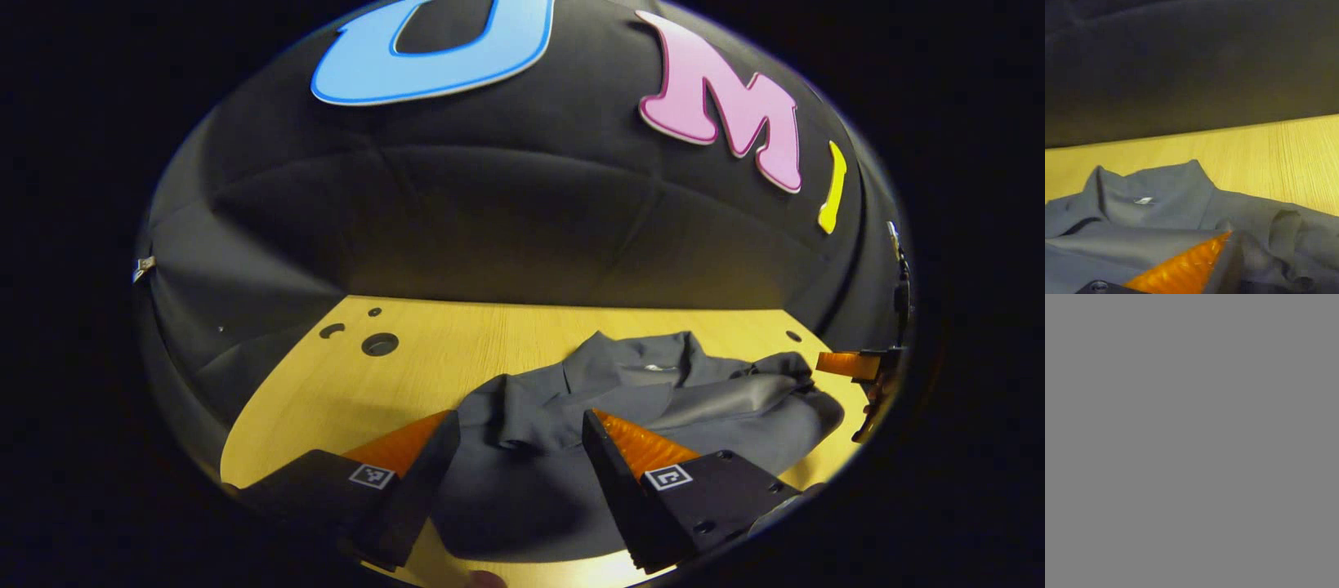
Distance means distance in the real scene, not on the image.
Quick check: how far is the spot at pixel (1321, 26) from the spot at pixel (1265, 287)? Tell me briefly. roughly 13 inches
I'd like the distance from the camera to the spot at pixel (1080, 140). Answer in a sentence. The spot at pixel (1080, 140) sits about 21 inches away.
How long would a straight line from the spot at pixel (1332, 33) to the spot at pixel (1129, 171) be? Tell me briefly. About 15 inches, straight-line.
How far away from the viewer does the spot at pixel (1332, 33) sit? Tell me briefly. Approximately 11 inches.
